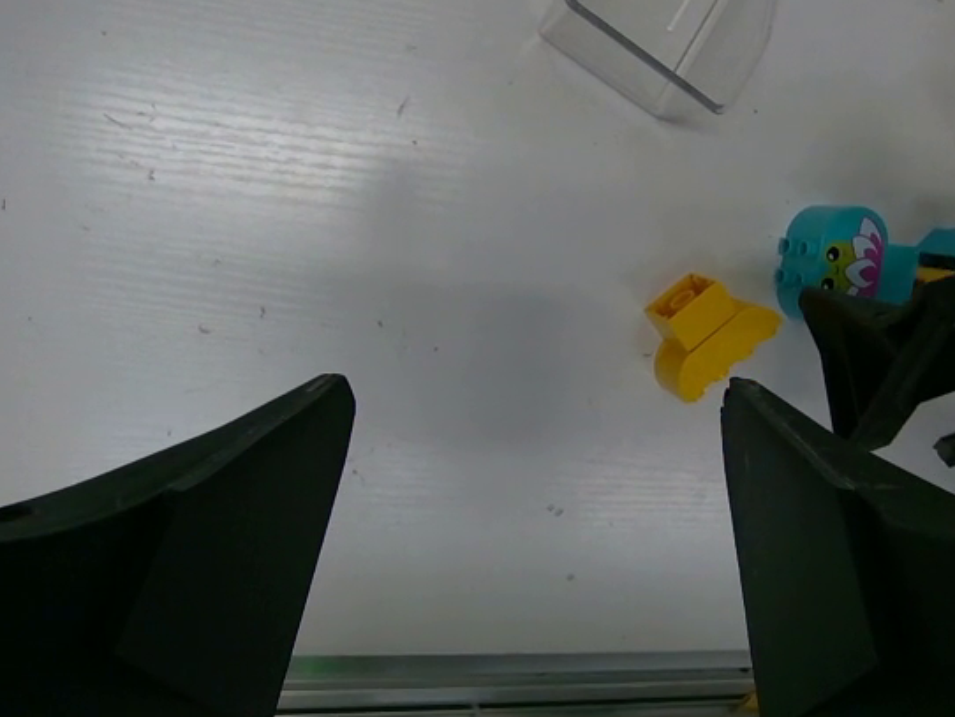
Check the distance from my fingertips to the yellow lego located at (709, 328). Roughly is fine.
The Euclidean distance from the gripper fingertips to the yellow lego located at (709, 328) is 20 cm.

